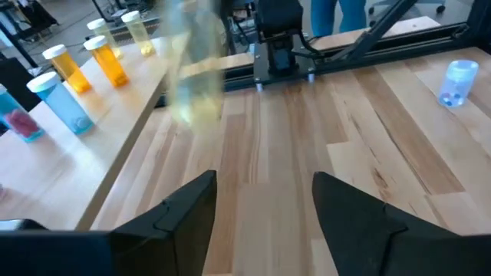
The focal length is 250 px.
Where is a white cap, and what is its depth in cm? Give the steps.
Location: (43, 81)
Endpoints: (29, 89), (57, 75)
Size in pixels = √((57 - 29)² + (89 - 75)²) = 31 px
True size ≈ 2.8 cm
Distance from the camera = focal length × true size / size in pixels = 250 × 2.8 / 31 = 22.6 cm
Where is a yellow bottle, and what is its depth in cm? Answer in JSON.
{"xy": [96, 45], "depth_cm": 29.9}
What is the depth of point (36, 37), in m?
4.085
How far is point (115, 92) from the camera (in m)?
0.322
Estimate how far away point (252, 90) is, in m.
0.529
